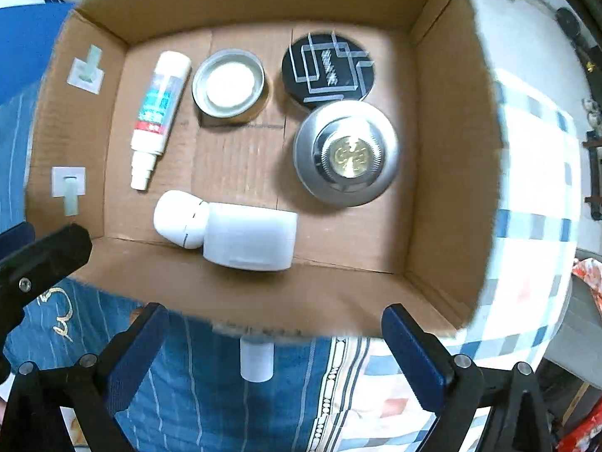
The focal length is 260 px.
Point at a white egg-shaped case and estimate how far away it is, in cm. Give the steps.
Pixel: (180, 217)
Edges: (175, 244), (186, 192)
Span in pixels = sqrt((186 - 175)**2 + (244 - 192)**2) = 53 px
Real span ~ 4.5 cm
Depth = focal length * real span / span in pixels = 260 * 4.5 / 53 = 22.1 cm
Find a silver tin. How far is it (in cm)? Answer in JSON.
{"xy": [230, 86], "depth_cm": 20.1}
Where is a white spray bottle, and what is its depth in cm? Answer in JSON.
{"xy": [157, 115], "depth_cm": 20.8}
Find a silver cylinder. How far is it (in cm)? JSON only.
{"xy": [345, 153], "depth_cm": 16.5}
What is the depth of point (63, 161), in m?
0.19
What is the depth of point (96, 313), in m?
0.28
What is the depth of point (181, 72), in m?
0.21
